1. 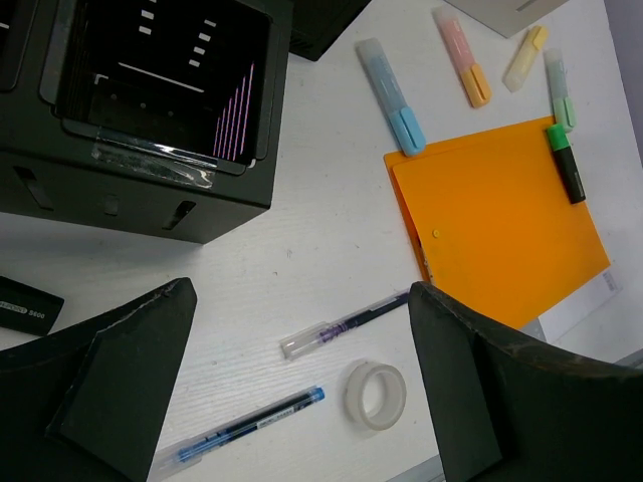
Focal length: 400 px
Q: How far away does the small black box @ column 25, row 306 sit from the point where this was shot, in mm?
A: About 223 mm from the camera.
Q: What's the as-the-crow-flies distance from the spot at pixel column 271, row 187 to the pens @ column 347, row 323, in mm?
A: It's about 184 mm.
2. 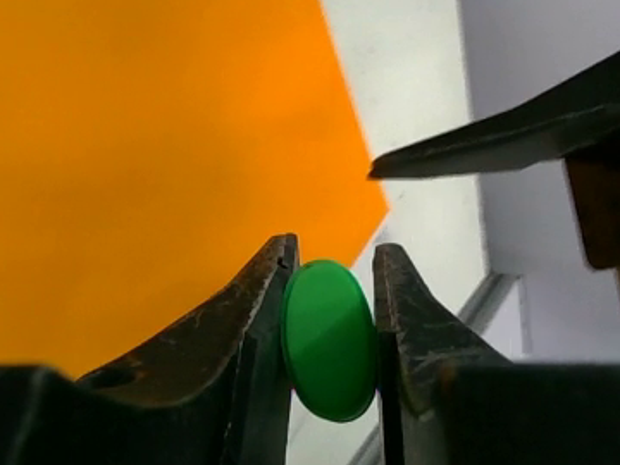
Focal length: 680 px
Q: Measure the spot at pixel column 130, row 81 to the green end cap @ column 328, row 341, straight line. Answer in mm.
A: approx 189 mm
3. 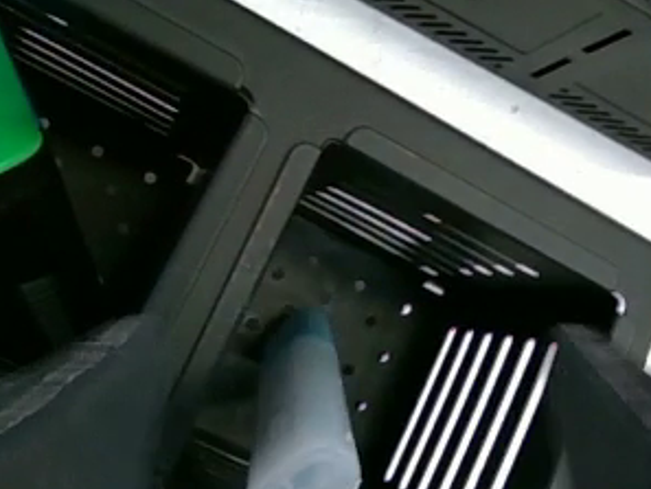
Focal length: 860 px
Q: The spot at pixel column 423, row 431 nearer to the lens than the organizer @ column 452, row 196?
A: no
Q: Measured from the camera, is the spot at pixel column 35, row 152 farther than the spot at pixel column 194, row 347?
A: yes
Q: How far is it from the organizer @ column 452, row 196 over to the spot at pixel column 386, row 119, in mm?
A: Best guess: 21 mm.
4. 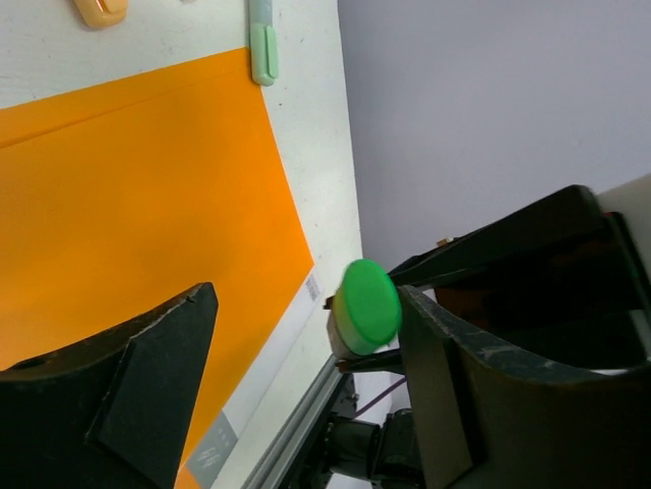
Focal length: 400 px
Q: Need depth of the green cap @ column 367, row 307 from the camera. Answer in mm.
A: Approximately 130 mm.
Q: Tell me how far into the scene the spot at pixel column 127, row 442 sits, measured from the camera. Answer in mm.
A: That's 85 mm.
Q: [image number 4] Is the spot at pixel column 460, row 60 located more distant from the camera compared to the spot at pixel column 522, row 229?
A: yes
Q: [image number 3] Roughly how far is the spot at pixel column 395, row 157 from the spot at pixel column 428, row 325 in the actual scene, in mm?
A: About 120 mm, straight-line.
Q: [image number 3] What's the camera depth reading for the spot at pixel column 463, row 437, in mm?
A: 224 mm, roughly.
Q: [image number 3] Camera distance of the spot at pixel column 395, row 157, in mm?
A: It's 175 mm away.
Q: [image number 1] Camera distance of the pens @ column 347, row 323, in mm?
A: It's 327 mm away.
